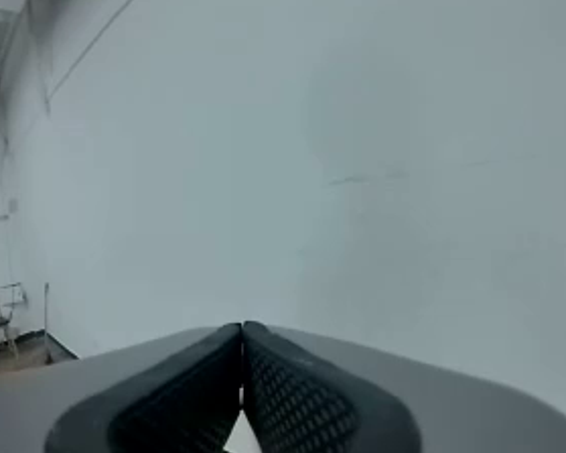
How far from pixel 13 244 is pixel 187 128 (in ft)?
10.503

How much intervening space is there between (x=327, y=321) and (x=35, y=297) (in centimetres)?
326.3

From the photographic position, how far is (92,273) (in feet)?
5.440

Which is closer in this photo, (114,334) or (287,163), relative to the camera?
(287,163)

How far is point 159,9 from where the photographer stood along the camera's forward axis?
92.5cm

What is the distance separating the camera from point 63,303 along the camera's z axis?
7.077ft

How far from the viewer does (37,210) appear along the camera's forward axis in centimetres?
214.7

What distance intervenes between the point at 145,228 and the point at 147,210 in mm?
87

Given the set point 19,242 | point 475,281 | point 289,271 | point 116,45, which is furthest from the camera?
point 19,242

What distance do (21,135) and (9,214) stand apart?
104.2 cm

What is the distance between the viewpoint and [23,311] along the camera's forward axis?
2.747 m

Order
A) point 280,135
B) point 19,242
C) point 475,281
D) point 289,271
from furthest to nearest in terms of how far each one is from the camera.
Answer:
point 19,242 → point 289,271 → point 280,135 → point 475,281

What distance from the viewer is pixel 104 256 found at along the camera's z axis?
4.967ft

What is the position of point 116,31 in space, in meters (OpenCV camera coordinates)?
(-0.753, -0.877, 1.096)

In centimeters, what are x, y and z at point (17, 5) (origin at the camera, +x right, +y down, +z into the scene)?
(-181.2, -146.6, 129.7)

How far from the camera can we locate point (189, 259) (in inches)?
43.31

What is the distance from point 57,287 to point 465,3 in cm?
295.7

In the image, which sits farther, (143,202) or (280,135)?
(143,202)

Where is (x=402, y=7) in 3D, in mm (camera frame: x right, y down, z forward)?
(277, -466, 554)

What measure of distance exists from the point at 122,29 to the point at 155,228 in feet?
2.968

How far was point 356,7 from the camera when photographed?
23.74 inches

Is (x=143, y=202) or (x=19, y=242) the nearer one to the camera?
(x=143, y=202)

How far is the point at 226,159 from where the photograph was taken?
2.982ft
